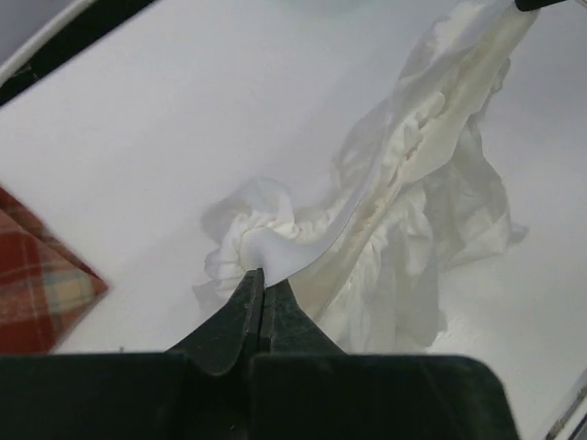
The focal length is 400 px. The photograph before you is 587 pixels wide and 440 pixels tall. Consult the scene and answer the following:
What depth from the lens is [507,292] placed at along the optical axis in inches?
18.17

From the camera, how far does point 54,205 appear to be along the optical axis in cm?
45.8

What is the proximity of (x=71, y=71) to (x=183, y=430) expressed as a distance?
591mm

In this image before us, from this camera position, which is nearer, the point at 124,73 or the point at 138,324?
the point at 138,324

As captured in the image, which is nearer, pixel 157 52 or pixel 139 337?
pixel 139 337

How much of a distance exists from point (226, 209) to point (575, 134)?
462 millimetres

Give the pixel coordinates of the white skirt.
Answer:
[404,189]

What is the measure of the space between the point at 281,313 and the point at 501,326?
0.432 metres

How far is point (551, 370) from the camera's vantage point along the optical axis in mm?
438

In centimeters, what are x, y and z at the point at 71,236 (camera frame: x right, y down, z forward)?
(-25.2, 1.9, 44.8)

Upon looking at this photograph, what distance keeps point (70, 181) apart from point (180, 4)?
289mm

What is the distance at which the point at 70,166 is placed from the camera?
475 millimetres

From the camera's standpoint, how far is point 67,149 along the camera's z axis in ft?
1.579

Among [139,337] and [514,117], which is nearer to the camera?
[139,337]

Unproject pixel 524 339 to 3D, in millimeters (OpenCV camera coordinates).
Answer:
(257, 133, 446)

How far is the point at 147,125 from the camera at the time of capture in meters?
0.498

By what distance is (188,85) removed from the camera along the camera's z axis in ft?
1.707

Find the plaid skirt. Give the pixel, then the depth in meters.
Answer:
(3, 272), 0.390 meters

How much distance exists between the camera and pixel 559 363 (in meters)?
0.441
